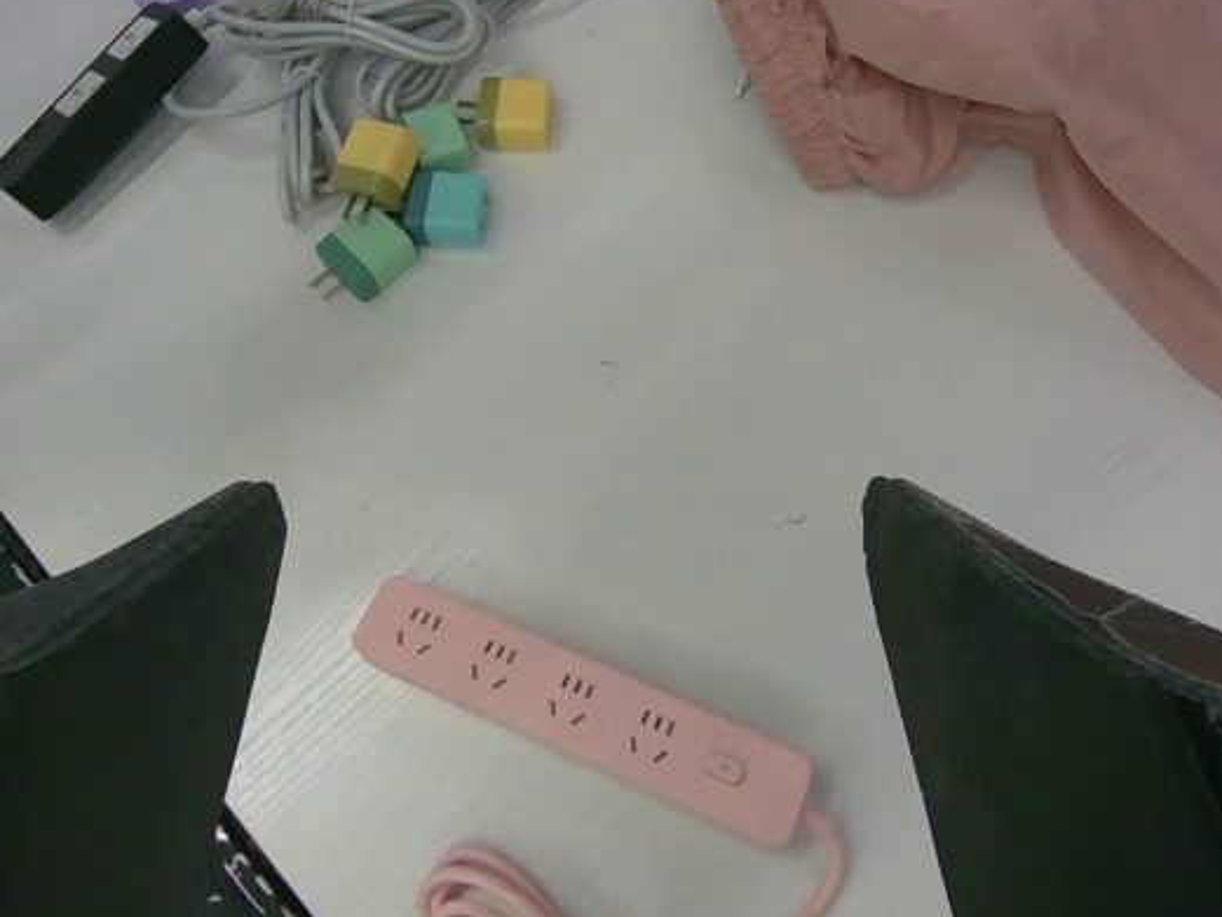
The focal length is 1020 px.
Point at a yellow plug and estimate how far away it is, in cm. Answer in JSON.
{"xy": [378, 151], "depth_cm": 59.6}
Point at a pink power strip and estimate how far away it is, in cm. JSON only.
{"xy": [646, 737], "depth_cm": 47.6}
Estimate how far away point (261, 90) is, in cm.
68.0
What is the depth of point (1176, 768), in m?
0.070
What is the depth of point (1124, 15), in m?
0.539
